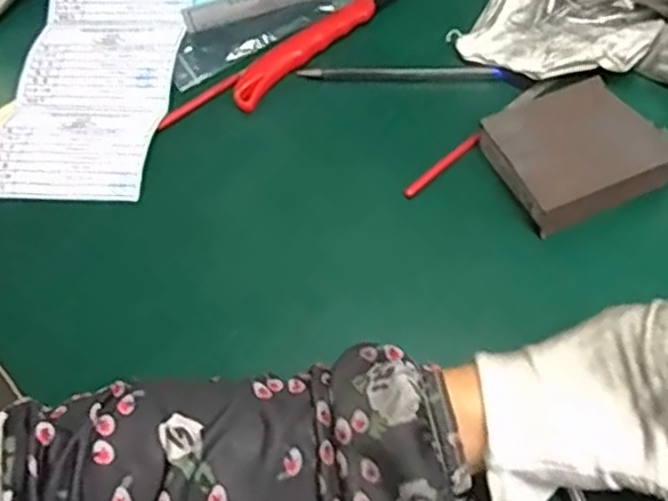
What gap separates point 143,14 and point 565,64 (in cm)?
28.1

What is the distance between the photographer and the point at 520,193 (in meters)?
0.373

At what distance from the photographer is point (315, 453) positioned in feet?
0.874

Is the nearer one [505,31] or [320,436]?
[320,436]

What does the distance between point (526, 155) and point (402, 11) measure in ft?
0.688

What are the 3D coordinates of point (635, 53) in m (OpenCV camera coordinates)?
(0.176, -0.115, 0.411)

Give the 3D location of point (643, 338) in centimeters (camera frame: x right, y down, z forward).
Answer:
(11.3, 3.2, 26.2)

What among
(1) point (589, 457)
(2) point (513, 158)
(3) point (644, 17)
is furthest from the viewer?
(3) point (644, 17)

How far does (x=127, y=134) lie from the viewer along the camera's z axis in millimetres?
439

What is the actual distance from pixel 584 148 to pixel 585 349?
0.450 ft

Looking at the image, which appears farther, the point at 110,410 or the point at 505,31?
the point at 505,31

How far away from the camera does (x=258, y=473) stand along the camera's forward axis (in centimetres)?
26.5

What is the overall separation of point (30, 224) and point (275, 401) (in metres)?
0.217

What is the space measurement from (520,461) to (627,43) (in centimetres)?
26.8

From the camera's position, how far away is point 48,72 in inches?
18.66

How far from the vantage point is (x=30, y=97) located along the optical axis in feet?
1.535

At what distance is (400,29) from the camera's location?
0.531 meters

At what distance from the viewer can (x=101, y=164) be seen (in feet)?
1.408

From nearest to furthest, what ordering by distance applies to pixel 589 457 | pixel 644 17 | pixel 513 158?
pixel 589 457 < pixel 513 158 < pixel 644 17

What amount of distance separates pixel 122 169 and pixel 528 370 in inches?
10.49

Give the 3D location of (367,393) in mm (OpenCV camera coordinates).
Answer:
(13, 52, 270)

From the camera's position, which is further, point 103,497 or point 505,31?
point 505,31

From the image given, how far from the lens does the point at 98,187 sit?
0.422 meters
